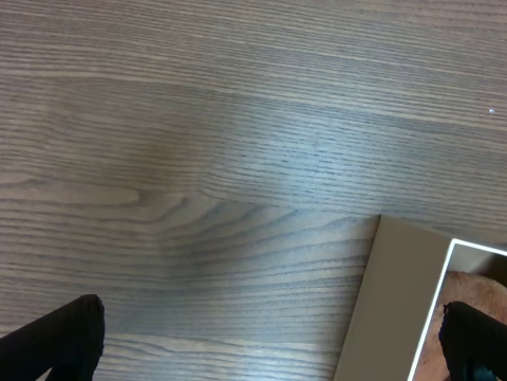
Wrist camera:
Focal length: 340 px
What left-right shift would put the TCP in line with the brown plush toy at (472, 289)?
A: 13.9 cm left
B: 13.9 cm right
B
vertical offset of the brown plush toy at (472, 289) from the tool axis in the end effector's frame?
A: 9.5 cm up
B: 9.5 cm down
B
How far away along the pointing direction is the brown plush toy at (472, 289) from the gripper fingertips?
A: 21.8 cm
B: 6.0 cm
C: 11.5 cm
C
